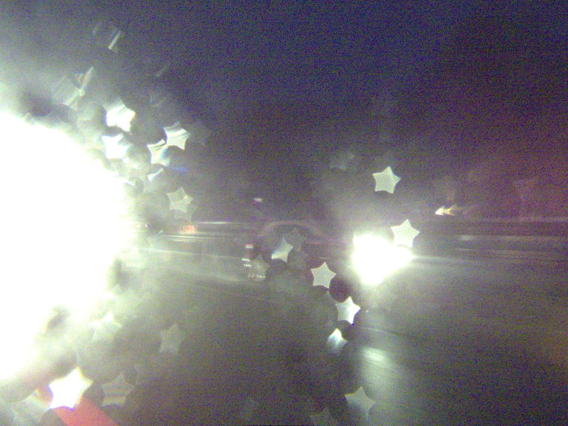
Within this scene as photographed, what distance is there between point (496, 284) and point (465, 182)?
2643 cm

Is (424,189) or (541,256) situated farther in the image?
(424,189)

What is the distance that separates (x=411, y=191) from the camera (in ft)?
128

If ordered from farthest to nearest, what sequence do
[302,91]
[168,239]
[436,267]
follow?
[168,239] > [436,267] > [302,91]

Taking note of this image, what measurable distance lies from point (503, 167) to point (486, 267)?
100 feet

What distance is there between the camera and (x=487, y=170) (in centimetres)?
4003

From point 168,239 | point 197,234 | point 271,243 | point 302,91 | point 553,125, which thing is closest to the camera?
point 302,91

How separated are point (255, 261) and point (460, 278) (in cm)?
495

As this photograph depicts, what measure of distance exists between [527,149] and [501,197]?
6.67 meters

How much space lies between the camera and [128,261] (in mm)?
13257

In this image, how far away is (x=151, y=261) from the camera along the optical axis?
12211mm

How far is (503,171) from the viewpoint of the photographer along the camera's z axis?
34512 mm

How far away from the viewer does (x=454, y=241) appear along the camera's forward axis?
29.9ft

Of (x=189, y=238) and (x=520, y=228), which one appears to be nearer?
(x=520, y=228)

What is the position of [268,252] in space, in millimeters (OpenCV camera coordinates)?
(-355, 838, 7735)

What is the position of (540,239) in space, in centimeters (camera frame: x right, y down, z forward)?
(581, 59, 809)

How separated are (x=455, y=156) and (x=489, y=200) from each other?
176 inches

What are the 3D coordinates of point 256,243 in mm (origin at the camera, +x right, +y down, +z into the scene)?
(-640, 672, 8059)

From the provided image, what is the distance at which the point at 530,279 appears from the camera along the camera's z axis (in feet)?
26.3

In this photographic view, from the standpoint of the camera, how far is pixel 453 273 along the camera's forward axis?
8824 mm

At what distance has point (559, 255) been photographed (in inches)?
303

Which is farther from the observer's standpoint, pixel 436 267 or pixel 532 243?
pixel 436 267

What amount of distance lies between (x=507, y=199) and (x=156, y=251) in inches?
1057
